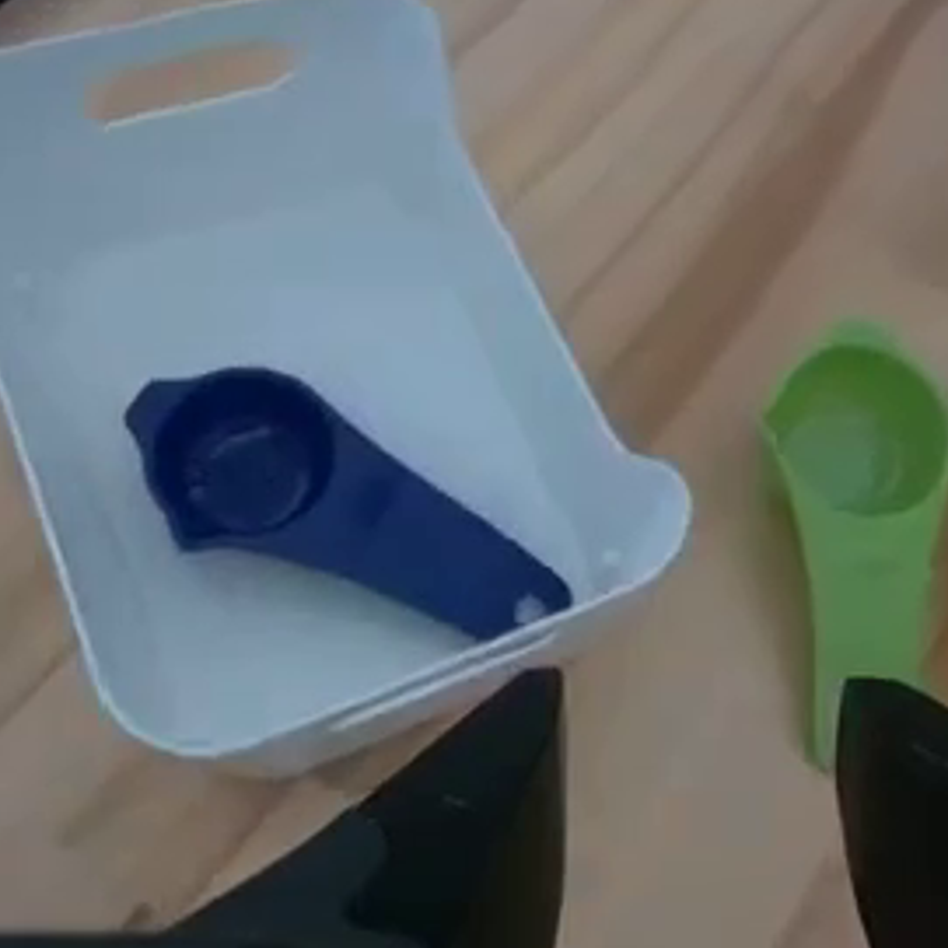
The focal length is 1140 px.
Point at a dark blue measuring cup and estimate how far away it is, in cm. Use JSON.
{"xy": [278, 484], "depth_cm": 31.4}
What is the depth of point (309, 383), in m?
0.351
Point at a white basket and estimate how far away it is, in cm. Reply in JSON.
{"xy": [264, 229], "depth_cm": 36.5}
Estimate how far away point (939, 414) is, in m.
0.352
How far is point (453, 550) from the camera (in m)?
0.311
